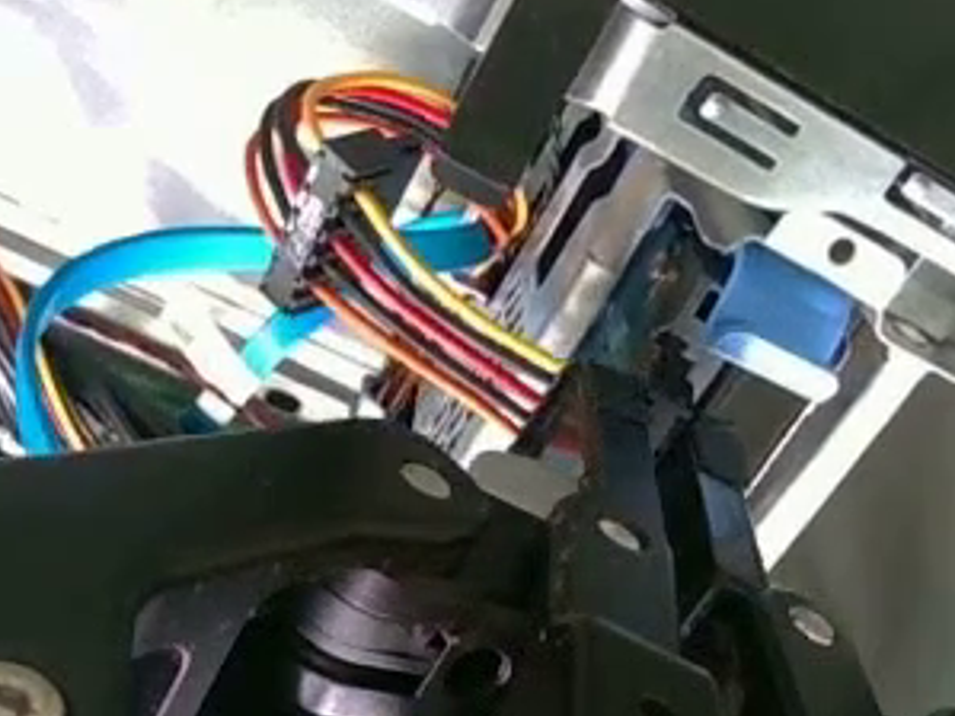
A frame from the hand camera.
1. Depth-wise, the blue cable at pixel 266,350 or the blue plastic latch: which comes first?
the blue plastic latch
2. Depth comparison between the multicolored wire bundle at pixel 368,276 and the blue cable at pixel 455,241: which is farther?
the blue cable
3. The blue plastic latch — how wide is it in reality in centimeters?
1.6 centimetres
